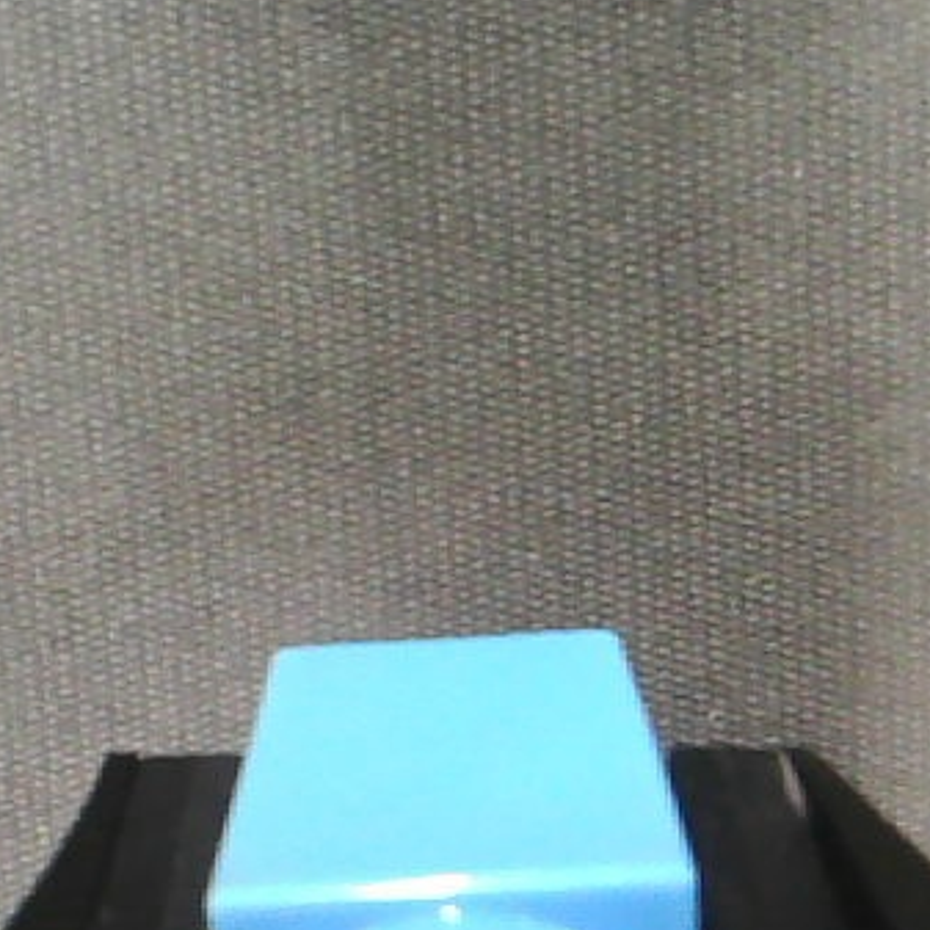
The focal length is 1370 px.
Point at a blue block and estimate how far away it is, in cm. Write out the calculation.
Location: (451, 887)
Opposite edges: (208, 912), (694, 912)
Size in pixels = 694 − 208 = 486 px
Actual size ≈ 2.9 cm
Distance from the camera = focal length × actual size / size in pixels = 1370 × 2.9 / 486 = 8.2 cm
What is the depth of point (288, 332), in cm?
18.1
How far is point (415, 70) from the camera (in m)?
0.176
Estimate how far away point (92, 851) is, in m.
0.097
